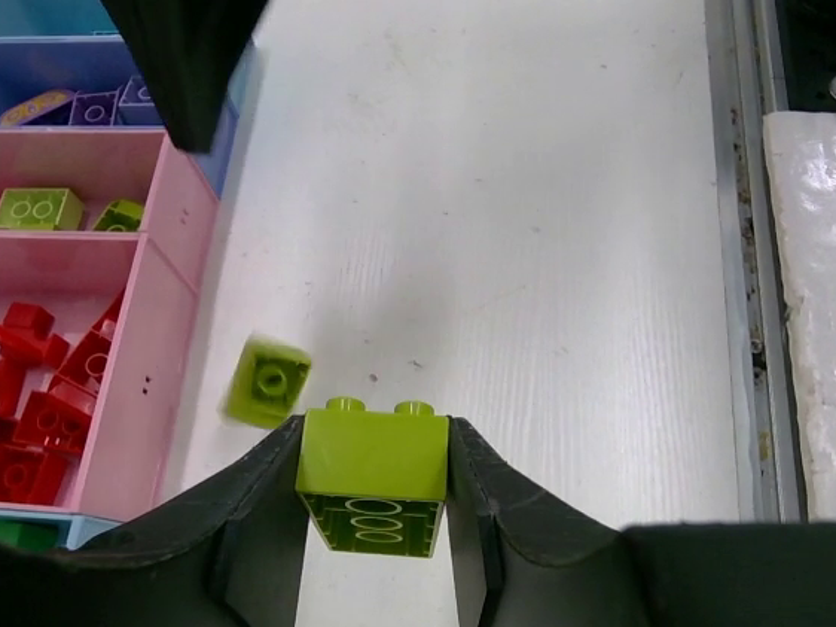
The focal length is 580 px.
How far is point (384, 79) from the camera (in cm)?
43.7
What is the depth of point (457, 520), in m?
0.10
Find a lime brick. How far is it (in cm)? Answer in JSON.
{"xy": [372, 468], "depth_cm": 12.4}
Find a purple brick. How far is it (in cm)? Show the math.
Position in the image: (94, 110)
Opposite edges: (73, 107), (115, 107)
Apparent size = 115 - 73 = 42 px
True size ≈ 2.7 cm
Distance = focal length * true size / apparent size = 580 * 2.7 / 42 = 37.3 cm
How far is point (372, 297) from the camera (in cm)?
37.2
